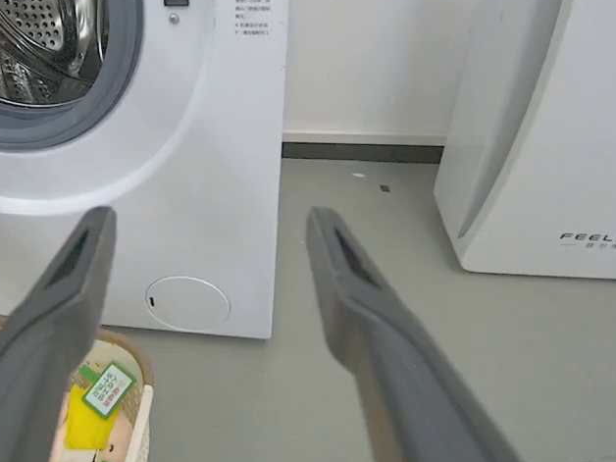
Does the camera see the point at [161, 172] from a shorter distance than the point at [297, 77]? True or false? true
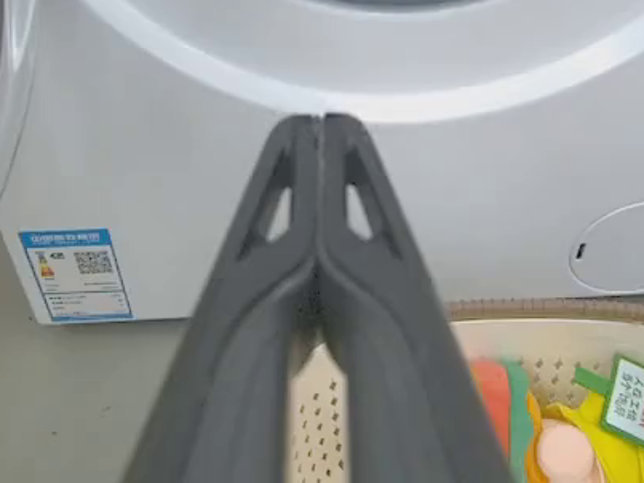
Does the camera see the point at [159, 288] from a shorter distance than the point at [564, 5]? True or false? false
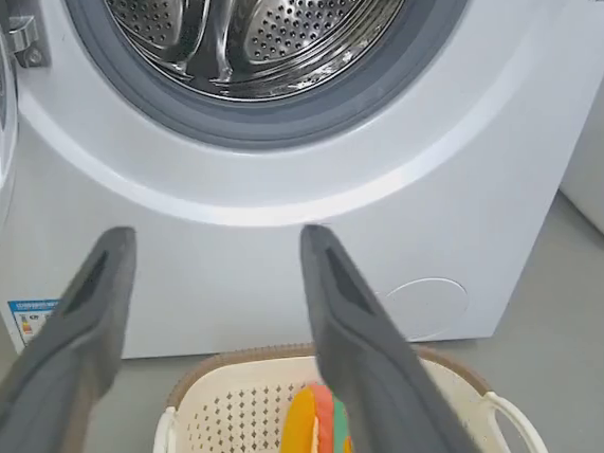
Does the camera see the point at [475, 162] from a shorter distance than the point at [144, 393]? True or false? true
